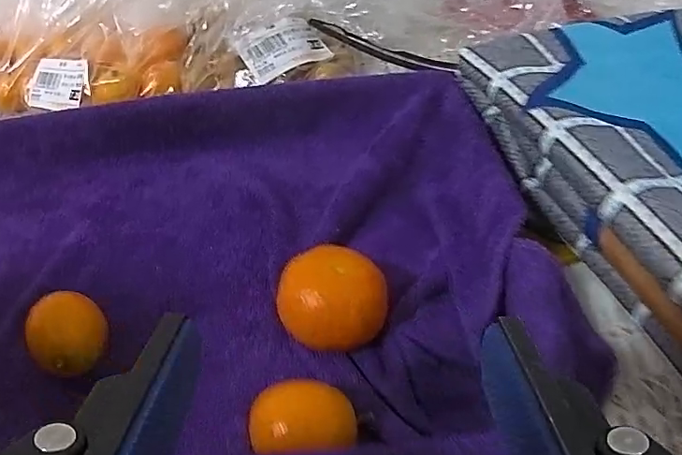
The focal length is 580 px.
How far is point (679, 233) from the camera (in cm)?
18.2
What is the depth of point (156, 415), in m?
0.082
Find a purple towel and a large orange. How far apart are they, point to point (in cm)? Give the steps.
Purple towel: pixel (177, 203), depth ≈ 28.3 cm
Large orange: pixel (332, 292), depth ≈ 19.8 cm
Offset in the image plane ≈ 8.4 cm
Depth offset = 28.3 − 19.8 = 8.5 cm
Distance = √(offset in the image plane² + depth offset²) = √(8.4² + 8.5²) = 12.0 cm
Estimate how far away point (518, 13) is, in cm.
34.4
